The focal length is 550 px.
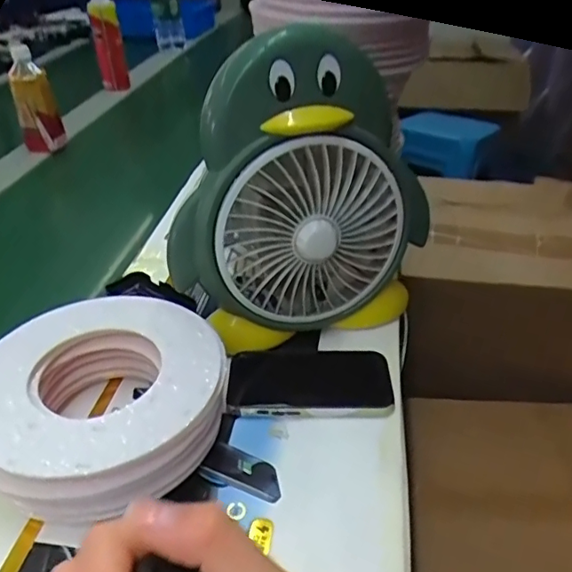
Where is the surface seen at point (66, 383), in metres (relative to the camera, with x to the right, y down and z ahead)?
(-0.202, 0.089, 0.506)

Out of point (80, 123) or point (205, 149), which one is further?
point (80, 123)

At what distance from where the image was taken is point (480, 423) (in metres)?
0.94

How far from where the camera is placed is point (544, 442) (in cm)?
92.7

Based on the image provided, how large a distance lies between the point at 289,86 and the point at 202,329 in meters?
0.22

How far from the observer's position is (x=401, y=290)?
621 mm

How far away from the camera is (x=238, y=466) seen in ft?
1.49

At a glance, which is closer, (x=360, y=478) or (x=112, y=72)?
(x=360, y=478)

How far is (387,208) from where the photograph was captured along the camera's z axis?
21.03 inches

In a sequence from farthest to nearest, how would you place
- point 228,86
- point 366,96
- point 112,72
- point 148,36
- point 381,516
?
point 148,36
point 112,72
point 366,96
point 228,86
point 381,516

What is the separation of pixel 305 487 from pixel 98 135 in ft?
3.83

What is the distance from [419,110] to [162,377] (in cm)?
156.7

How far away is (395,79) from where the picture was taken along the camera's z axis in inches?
28.54

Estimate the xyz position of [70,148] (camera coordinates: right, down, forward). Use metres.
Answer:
(-0.492, -0.313, 1.260)

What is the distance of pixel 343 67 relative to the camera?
48.7 cm

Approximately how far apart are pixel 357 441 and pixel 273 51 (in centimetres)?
33.7

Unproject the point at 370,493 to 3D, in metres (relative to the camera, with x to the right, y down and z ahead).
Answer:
(0.066, 0.162, 0.430)

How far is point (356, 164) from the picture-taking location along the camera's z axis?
0.52 metres

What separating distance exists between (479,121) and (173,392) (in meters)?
1.95

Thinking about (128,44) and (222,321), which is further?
(128,44)

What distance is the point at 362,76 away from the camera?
0.52 meters

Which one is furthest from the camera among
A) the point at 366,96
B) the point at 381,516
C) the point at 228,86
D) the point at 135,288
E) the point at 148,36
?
the point at 148,36

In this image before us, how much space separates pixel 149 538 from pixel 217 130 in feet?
1.23
